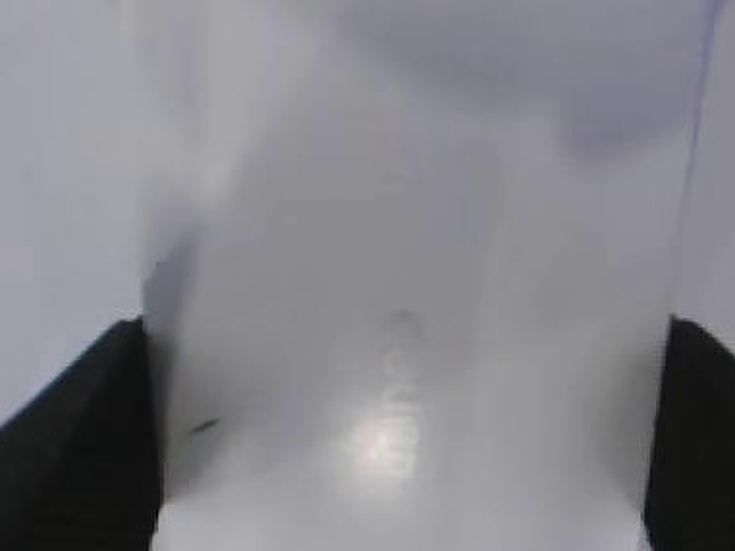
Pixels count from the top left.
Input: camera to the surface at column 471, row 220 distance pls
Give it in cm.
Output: about 10.4 cm
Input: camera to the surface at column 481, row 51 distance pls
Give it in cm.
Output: about 9.7 cm
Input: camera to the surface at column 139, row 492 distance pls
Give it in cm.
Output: about 11.0 cm
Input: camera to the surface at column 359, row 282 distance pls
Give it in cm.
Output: about 10.7 cm
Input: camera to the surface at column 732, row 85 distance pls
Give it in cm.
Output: about 14.0 cm
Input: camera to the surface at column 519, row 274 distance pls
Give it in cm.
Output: about 10.6 cm
